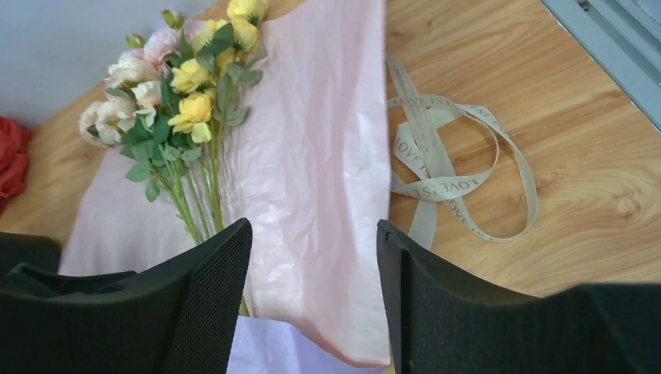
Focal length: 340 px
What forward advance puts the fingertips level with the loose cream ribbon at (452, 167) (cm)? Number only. 13.9
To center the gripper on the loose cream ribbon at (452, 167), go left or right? right
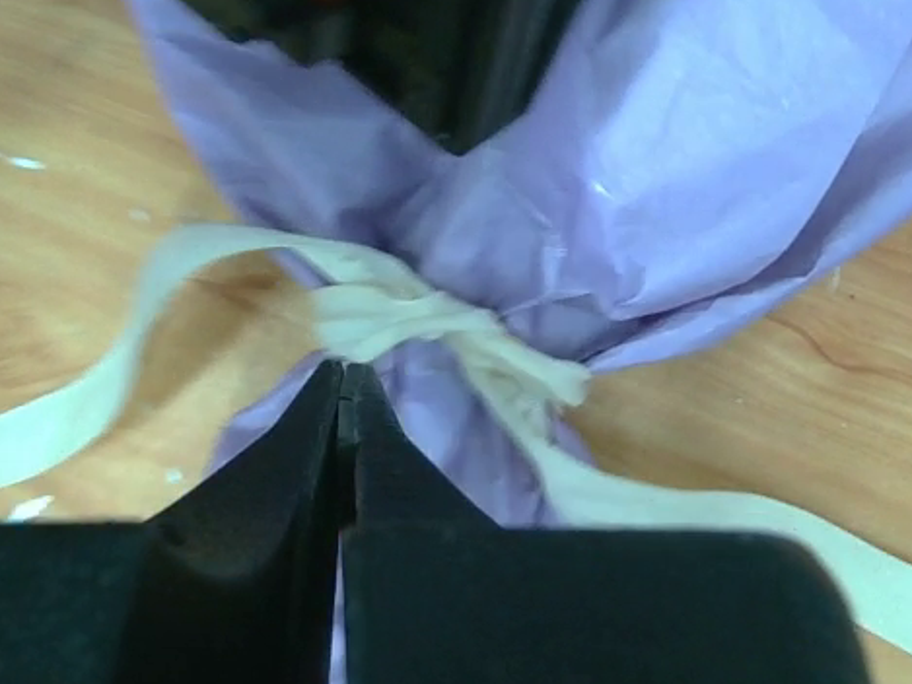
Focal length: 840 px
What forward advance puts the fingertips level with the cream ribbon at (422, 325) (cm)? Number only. 3.2
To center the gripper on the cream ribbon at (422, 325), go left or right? right
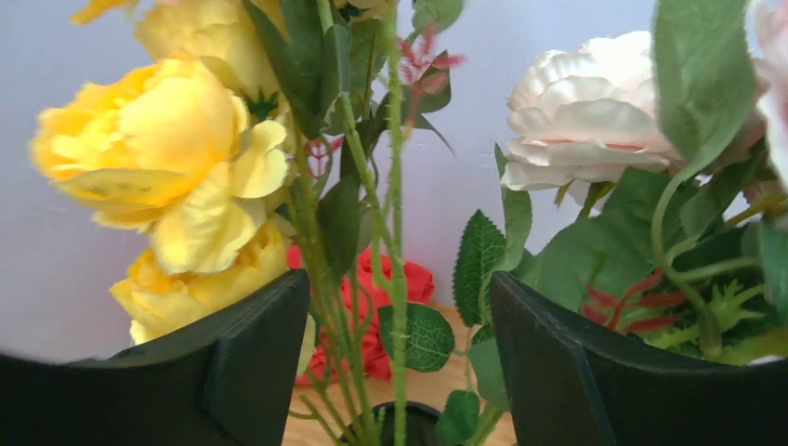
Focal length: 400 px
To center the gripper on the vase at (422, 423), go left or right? right
